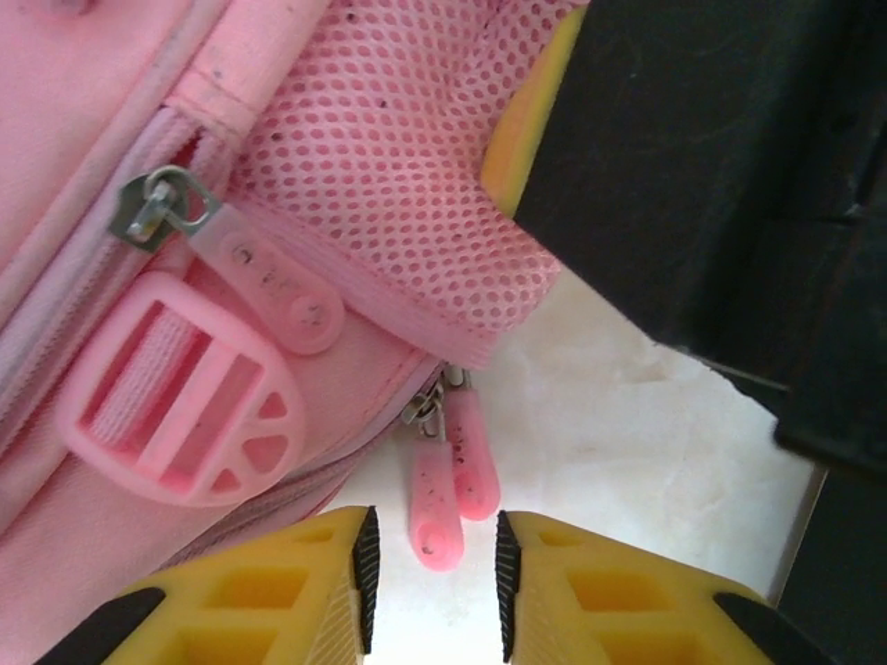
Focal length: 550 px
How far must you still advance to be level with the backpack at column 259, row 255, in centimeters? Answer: Something like 2.0 centimeters.
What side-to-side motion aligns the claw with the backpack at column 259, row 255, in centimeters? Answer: 3.1 centimeters to the left, approximately.
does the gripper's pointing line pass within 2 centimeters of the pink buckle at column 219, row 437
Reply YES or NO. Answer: NO
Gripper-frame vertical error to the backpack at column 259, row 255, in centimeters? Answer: The gripper should go 4.4 centimeters up.
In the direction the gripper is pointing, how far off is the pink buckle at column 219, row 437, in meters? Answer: Estimated 0.006 meters.
